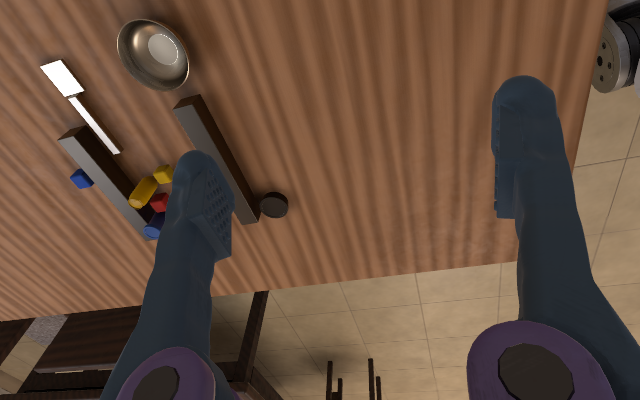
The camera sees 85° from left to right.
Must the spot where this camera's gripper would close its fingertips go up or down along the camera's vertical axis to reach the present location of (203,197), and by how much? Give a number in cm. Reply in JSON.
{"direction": "down", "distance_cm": 1.9}

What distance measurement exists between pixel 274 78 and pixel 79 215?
735 millimetres

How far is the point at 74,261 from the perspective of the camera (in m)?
1.159

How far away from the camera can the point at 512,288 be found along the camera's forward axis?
224.2 centimetres

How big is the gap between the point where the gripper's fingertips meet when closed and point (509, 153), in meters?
0.059

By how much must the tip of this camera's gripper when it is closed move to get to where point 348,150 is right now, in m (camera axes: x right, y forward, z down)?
(0.055, 0.668, -0.094)

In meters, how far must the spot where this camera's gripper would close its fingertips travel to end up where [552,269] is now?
0.084

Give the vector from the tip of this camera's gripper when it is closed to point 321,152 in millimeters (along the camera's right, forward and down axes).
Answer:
(-7, 677, -90)

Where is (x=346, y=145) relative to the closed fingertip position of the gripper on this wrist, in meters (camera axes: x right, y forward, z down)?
(0.050, 0.660, -0.104)

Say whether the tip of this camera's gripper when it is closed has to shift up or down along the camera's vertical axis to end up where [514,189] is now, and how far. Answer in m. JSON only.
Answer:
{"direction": "down", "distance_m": 0.017}

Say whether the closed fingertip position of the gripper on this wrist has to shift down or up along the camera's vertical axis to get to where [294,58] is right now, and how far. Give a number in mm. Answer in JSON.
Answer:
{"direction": "up", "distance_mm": 253}

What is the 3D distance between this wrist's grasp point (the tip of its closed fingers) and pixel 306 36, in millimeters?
586

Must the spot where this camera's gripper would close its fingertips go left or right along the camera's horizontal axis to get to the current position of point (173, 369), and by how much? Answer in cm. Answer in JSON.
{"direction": "left", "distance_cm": 3.8}

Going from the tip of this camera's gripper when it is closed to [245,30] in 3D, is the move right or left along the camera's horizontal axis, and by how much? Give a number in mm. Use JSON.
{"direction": "left", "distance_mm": 148}

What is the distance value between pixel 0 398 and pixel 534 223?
3124 mm

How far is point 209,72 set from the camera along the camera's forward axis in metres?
0.704

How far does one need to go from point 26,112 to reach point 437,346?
9.527ft

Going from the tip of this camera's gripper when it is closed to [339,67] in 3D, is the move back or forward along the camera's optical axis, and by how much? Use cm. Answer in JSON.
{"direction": "forward", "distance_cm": 54.6}

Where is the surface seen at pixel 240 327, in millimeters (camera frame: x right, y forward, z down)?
(-639, 2813, 1024)

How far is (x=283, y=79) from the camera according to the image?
0.703 meters
